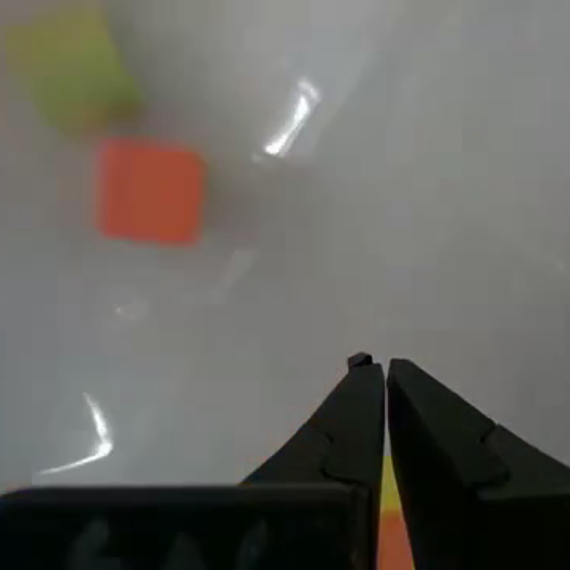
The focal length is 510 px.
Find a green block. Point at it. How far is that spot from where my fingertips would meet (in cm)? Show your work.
Where the fingertips would meet: pixel (387, 379), depth: about 11.0 cm
Green block: pixel (67, 62), depth: about 17.7 cm
Ahead = object depth - fingertip depth = 17.7 - 11.0 = 6.7 cm
Right of the fingertips: about -10.5 cm
Down from the fingertips: about -9.8 cm
Total distance = sqrt(ahead^2 + right^2 + down^2) = sqrt(6.7^2 + (-10.5)^2 + (-9.8)^2) = 15.8 cm
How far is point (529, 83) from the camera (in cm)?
23.6
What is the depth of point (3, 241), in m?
0.188
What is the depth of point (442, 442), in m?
0.069
